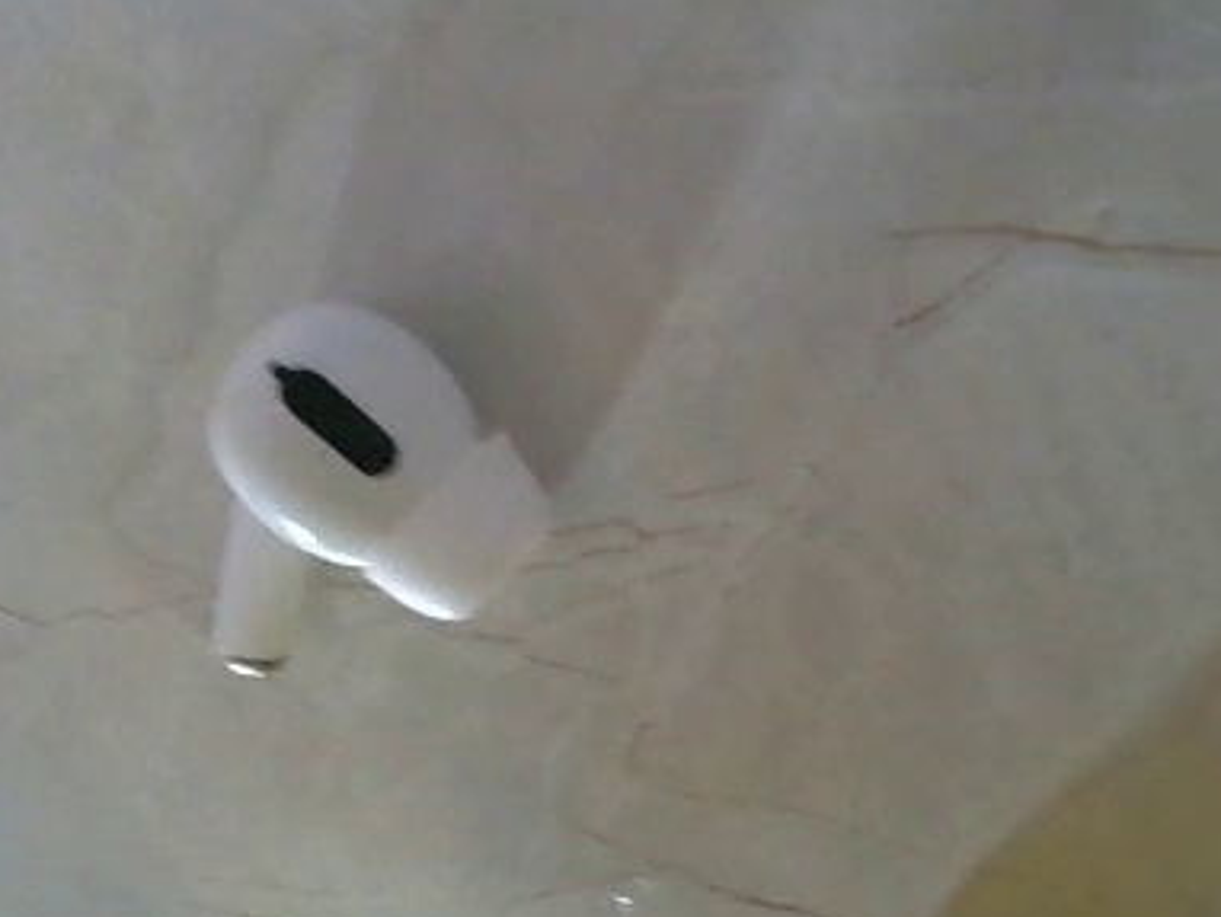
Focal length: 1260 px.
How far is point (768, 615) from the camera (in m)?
0.083
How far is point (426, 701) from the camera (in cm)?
10.0
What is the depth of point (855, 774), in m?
0.085
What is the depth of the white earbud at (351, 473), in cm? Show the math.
Real span ~ 2.0 cm
Endpoints: (305, 307), (384, 590)
Span in pixels = sqrt((384 - 305)**2 + (590 - 307)**2) = 294 px
Depth = focal length * real span / span in pixels = 1260 * 2.0 / 294 = 8.6 cm
